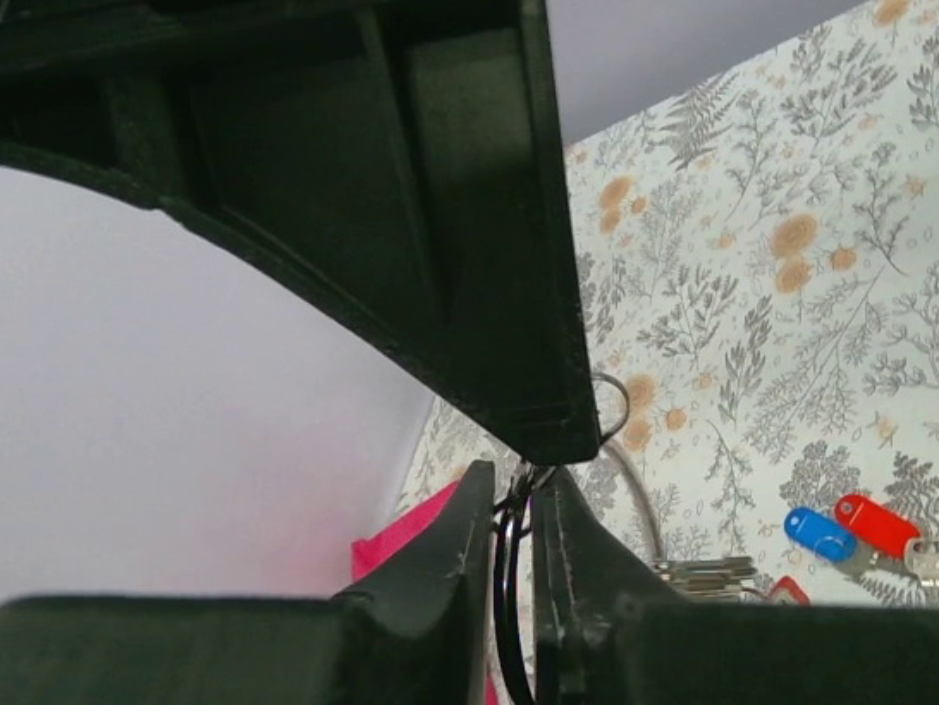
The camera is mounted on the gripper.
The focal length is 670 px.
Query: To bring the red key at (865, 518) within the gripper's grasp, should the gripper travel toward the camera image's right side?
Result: Yes.
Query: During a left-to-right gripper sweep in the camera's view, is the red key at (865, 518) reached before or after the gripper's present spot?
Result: After.
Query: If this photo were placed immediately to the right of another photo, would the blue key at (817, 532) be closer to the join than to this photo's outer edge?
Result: No.
